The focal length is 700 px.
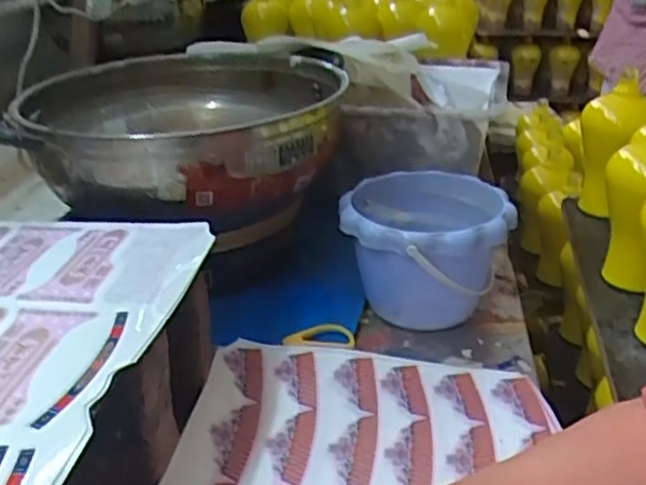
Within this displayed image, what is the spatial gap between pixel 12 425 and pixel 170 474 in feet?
0.50

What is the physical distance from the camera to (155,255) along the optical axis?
51.5cm

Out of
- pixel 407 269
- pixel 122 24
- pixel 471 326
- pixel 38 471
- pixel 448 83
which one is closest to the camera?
pixel 38 471

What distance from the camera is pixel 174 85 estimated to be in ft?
2.97

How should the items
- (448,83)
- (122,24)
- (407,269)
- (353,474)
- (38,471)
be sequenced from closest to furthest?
(38,471), (353,474), (407,269), (448,83), (122,24)

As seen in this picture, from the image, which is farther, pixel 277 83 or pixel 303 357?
pixel 277 83

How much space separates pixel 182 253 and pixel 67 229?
0.396 ft

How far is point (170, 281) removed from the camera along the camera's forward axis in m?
0.48

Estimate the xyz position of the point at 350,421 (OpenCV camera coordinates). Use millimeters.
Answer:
(22, 141, 556)

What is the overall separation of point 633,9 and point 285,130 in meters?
1.69

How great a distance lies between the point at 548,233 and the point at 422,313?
835 mm

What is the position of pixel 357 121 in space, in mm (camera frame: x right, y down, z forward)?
(43, -151, 878)

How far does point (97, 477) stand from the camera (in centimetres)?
47.0

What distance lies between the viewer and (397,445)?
1.746ft

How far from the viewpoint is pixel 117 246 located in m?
0.54

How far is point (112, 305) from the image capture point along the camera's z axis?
1.513ft

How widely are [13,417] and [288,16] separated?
1.57 m

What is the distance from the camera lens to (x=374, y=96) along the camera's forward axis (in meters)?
0.89

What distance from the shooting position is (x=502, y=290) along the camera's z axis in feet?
2.44

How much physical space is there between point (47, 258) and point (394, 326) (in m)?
0.33

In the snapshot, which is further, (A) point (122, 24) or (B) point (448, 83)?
(A) point (122, 24)

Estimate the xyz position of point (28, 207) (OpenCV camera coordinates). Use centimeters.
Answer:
(-36.0, -4.3, 85.0)

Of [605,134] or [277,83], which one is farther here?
[605,134]
